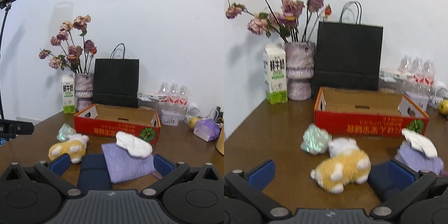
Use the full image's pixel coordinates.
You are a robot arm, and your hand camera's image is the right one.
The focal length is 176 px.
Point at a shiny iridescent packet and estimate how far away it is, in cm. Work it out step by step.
Location: (314, 140)
Edge pixels: (309, 153), (322, 129)
Apparent size = √((322 − 309)² + (153 − 129)²) = 27 px
Real size ≈ 5.9 cm
Distance from the camera = focal length × real size / apparent size = 176 × 5.9 / 27 = 38.5 cm
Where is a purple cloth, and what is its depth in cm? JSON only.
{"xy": [419, 158], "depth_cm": 31.4}
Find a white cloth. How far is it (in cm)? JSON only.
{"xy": [419, 143], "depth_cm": 33.2}
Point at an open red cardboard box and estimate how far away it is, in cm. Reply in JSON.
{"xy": [370, 123], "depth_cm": 46.0}
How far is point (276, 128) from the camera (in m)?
0.50
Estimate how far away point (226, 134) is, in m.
0.94
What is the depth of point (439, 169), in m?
0.34
